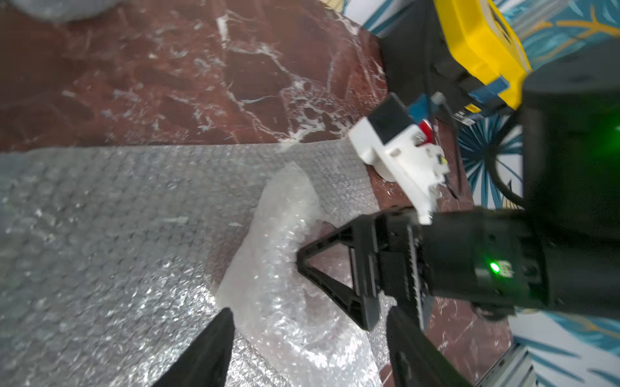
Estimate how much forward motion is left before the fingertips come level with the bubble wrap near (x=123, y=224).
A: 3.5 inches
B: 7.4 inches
A: 3.5 inches
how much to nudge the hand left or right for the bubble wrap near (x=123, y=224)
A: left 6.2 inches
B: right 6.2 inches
A: left 6.2 inches
